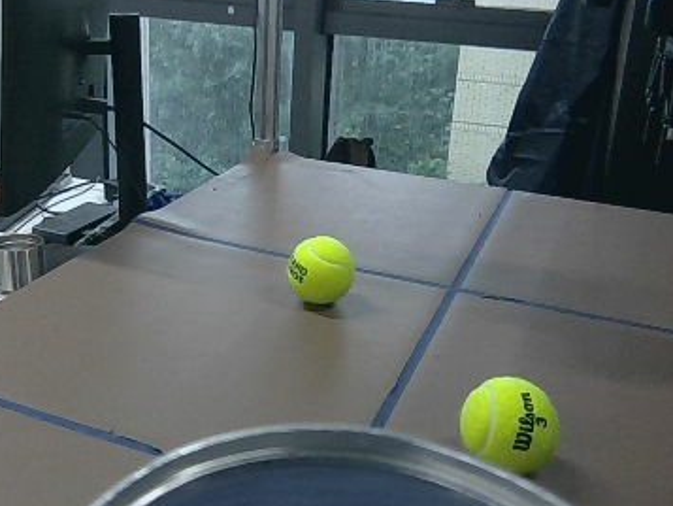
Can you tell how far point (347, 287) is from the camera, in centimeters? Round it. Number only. 88
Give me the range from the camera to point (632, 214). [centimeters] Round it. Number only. 125
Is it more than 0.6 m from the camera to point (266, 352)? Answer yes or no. Yes
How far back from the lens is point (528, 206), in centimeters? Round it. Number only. 125
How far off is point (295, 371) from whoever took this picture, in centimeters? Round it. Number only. 76
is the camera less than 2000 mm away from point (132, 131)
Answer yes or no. Yes
